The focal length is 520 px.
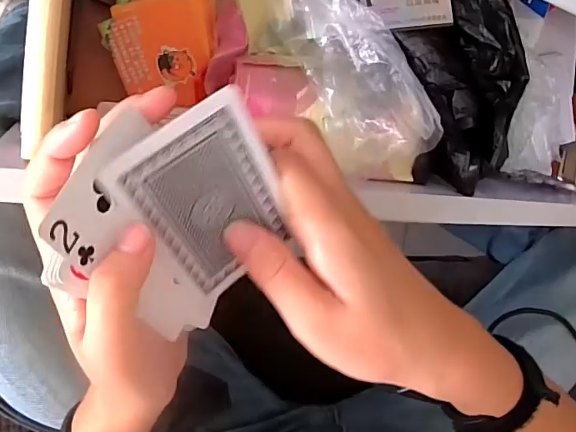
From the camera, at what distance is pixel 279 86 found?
29.3cm

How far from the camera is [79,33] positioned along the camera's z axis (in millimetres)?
291

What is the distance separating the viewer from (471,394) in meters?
0.226

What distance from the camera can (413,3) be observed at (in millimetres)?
304

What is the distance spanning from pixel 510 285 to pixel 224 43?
0.382 metres

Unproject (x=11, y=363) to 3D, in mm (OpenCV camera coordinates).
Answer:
(-167, 96, 277)

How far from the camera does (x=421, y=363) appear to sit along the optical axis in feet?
0.679

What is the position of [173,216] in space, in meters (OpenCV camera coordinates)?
(-0.043, 0.000, 0.190)

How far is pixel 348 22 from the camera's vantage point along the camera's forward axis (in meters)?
0.284

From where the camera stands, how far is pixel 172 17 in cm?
28.4

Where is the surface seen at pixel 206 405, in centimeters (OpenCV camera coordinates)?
(-4.4, 11.3, 29.1)

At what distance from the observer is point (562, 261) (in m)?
0.481

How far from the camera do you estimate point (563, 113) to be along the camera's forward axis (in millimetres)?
378
